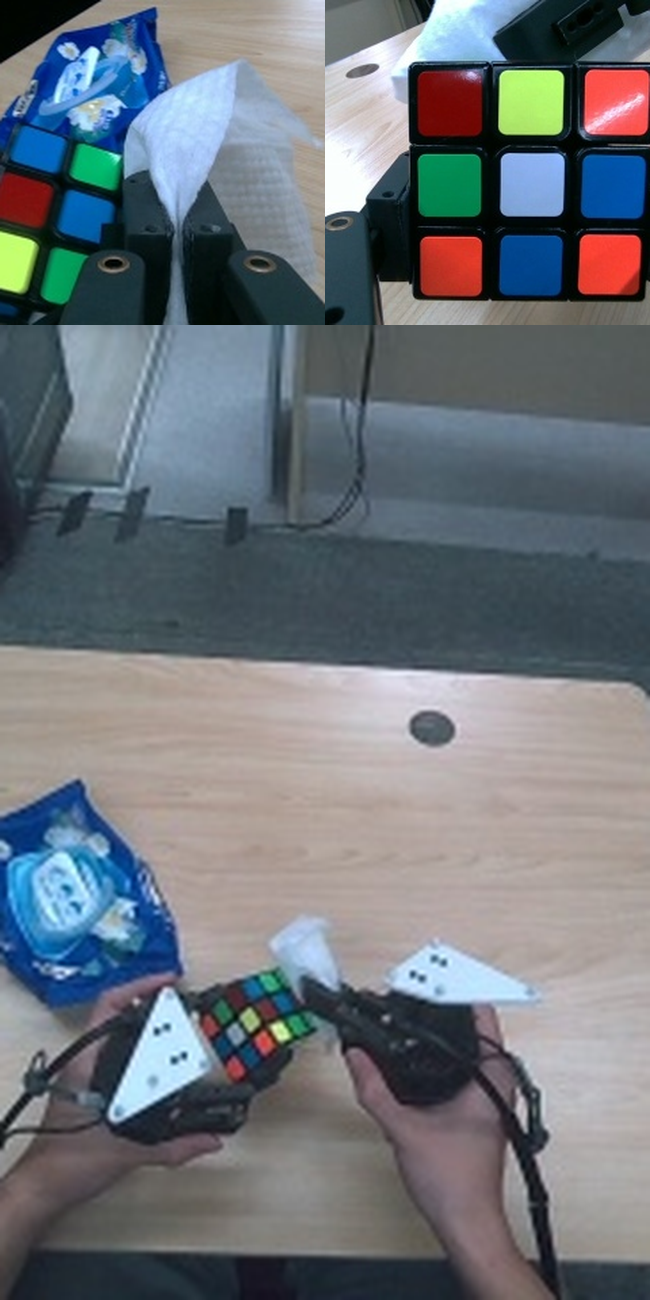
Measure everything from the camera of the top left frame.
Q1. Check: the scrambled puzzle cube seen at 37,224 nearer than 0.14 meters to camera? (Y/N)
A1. Y.

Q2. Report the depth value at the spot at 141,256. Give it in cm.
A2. 7.7 centimeters.

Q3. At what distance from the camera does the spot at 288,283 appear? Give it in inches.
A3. 2.6 inches.

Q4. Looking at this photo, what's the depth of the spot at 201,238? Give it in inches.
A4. 3.0 inches.

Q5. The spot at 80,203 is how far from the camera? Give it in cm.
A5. 10.6 centimeters.

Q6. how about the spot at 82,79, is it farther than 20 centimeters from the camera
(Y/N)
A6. Y.

